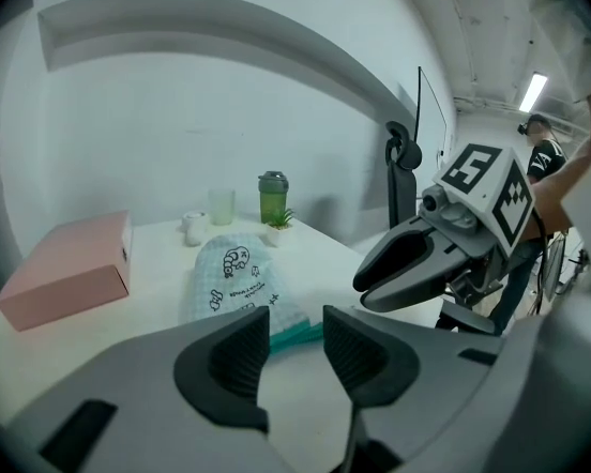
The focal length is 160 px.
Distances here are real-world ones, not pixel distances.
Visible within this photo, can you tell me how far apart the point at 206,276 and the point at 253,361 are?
13.7 centimetres

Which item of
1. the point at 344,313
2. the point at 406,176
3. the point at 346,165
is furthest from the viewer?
the point at 346,165

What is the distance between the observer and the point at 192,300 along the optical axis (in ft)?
0.53

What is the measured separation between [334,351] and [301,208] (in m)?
0.78

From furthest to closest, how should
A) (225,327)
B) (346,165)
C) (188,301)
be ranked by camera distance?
(346,165), (188,301), (225,327)

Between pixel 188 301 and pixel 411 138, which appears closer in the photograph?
pixel 188 301

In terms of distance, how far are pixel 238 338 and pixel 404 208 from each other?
2.006 ft

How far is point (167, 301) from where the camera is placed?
18.4cm

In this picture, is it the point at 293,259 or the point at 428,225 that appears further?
the point at 293,259

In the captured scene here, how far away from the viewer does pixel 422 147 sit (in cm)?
83.3

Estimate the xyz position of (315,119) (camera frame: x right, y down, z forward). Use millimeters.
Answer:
(95, -563, 661)

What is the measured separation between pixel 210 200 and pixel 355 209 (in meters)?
1.01

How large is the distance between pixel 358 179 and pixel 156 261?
112.8cm

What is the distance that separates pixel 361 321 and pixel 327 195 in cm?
89.6

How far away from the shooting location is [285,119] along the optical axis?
586 mm

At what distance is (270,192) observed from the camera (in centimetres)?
43.2

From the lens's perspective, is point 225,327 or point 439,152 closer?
point 225,327

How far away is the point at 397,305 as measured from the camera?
11.7cm

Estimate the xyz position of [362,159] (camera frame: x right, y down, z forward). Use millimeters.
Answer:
(453, -515, 973)

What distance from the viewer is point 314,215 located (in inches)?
36.08

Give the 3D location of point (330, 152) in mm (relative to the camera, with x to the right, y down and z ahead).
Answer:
(189, -455, 796)

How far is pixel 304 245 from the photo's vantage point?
38.0 cm

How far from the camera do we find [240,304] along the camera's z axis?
18.6 cm
